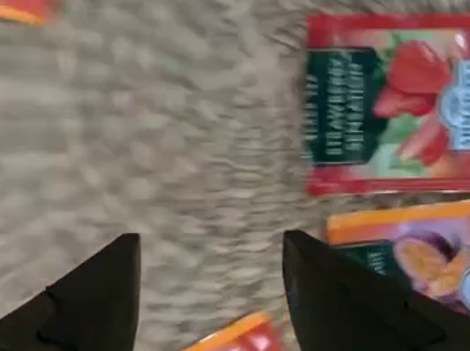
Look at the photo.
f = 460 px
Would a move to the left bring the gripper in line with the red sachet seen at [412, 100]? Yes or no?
no

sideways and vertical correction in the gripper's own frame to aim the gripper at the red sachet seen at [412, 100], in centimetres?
right: 7.7 centimetres, up: 2.4 centimetres

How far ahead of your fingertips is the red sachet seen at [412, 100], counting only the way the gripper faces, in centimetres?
7.0 centimetres

